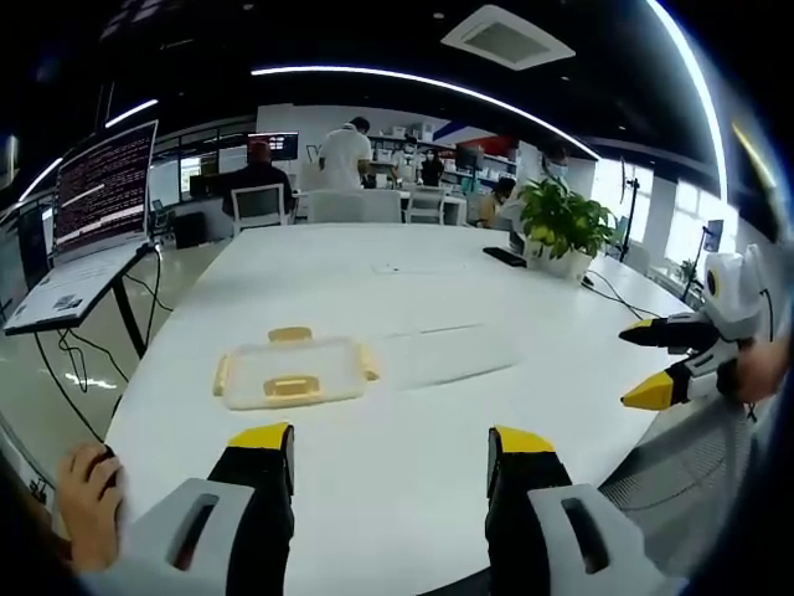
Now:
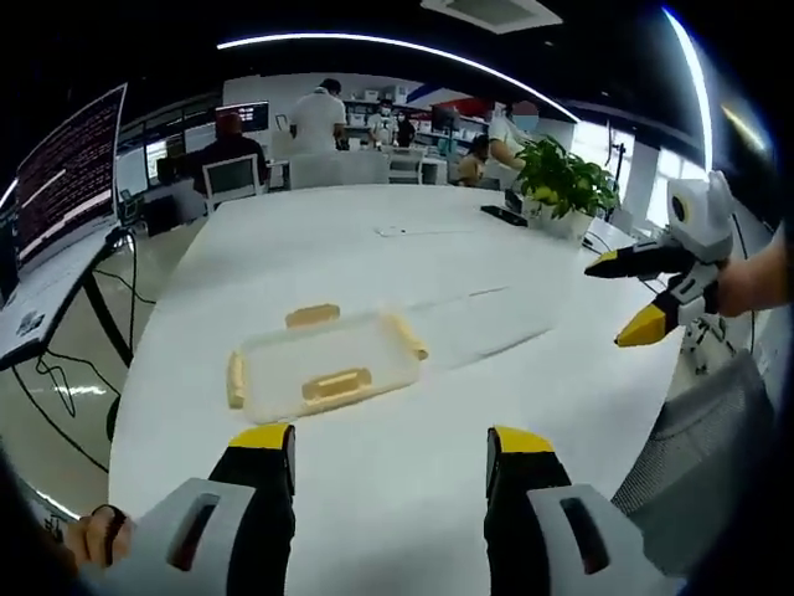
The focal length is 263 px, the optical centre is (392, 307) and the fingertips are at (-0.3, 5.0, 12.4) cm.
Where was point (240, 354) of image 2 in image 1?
[229, 357]
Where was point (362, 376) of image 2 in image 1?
[311, 384]
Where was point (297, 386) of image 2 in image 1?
[266, 386]
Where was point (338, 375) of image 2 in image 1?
[291, 379]
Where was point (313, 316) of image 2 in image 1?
[290, 334]
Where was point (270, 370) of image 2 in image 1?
[249, 371]
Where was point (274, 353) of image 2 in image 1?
[256, 359]
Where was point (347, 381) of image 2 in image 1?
[298, 386]
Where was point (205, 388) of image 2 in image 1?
[198, 378]
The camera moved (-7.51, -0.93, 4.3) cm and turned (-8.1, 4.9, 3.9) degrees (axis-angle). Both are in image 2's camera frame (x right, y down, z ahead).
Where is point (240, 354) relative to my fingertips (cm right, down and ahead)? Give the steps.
Same point in image 1: (229, 357)
Lens distortion: too large to triangulate
Depth by eye ≈ 24.5 cm
Right of the camera ≈ -16.4 cm
Down from the camera ≈ 5.1 cm
Offset = (right, down, depth) - fingertips = (-16.4, 5.1, 24.5) - (-0.3, 5.0, 12.4) = (-16.1, 0.1, 12.1) cm
Would the fingertips close on that exact spot? no
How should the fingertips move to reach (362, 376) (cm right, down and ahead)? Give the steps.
Same point in image 1: (311, 384)
Lens distortion: too large to triangulate
Depth by eye ≈ 21.5 cm
Right of the camera ≈ -2.5 cm
Down from the camera ≈ 5.8 cm
Offset = (right, down, depth) - fingertips = (-2.5, 5.8, 21.5) - (-0.3, 5.0, 12.4) = (-2.2, 0.8, 9.1) cm
Would the fingertips close on that exact spot? no
